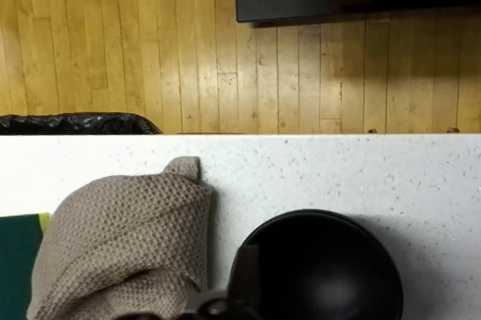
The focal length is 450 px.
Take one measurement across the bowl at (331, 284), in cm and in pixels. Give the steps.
Physical span ≈ 11.6 cm
Edges: (246, 239), (401, 314)
Apparent span = √((401 - 246)² + (314 - 239)²) = 172 px
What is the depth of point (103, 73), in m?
1.339
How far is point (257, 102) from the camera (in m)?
1.243
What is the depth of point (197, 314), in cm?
11.2
